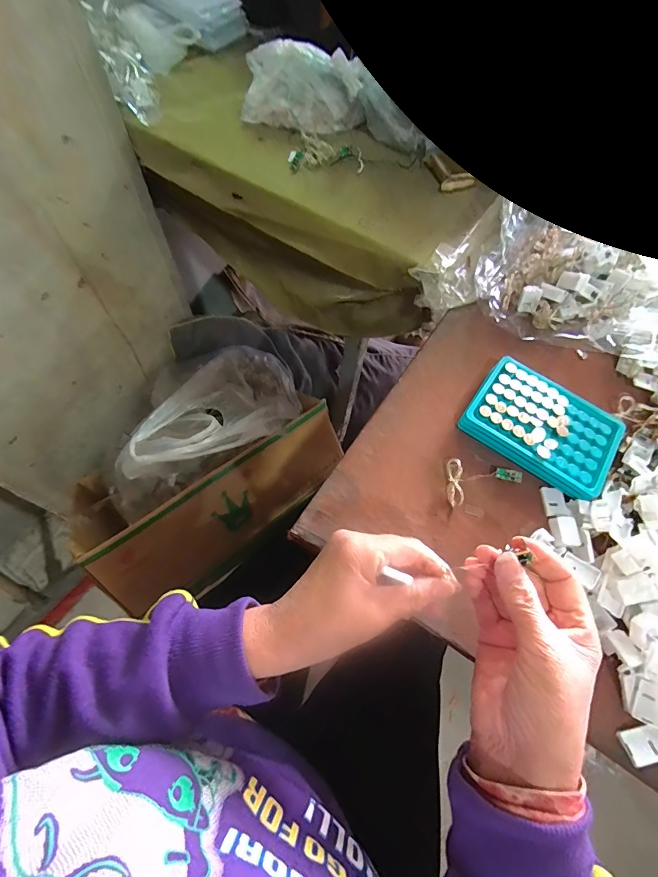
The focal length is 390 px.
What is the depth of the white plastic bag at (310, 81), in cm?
50.8
